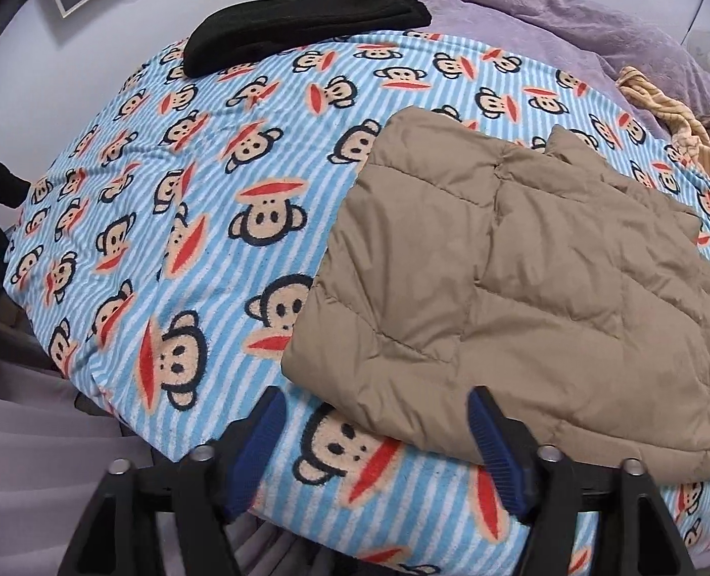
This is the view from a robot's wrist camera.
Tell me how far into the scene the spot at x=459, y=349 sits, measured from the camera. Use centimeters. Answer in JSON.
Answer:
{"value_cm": 19.4}
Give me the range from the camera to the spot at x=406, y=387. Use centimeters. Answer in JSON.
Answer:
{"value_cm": 18.7}
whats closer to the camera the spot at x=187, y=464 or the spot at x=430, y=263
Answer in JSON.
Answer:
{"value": "spot at x=187, y=464"}
